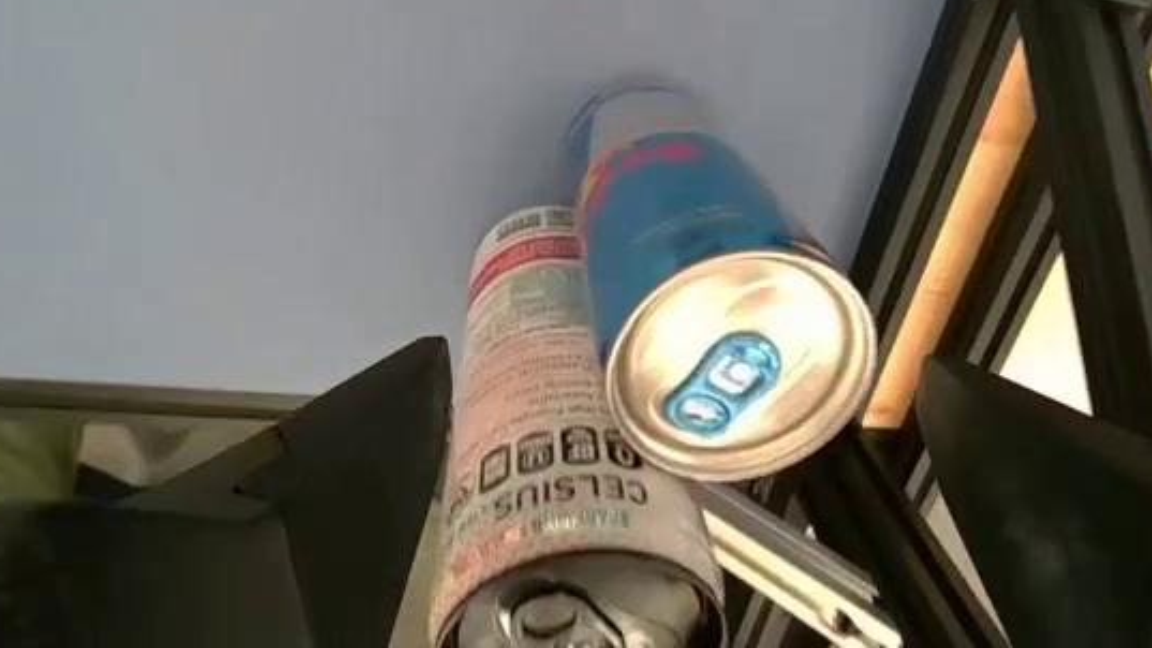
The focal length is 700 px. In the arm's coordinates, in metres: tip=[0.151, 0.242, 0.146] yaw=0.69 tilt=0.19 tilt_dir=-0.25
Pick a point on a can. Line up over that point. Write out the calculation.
Can: at (734, 325)
Where the gripper would land: (679, 320)
Gap right in the picture ≈ 0.010 m
Gap up in the picture ≈ -0.002 m
Picture right, in the arm's axes = (cos(yaw), sin(yaw)) = (cos(0.69), sin(0.69)) = (0.771, 0.637)
Picture up, in the arm's axes = (-sin(yaw), cos(yaw)) = (-0.637, 0.771)
Move = gap right · picture right + gap up · picture up = 0.010 · (0.771, 0.637) + (-0.002) · (-0.637, 0.771) = (0.009, 0.005) m
Target = tip + move = (0.151, 0.242) + (0.009, 0.005) = (0.160, 0.247) m
Length of the move = √(0.009² + 0.005²) = 0.010 m
Lined up before the move (within 0.02 m)? 0.010 < 0.02, so yes
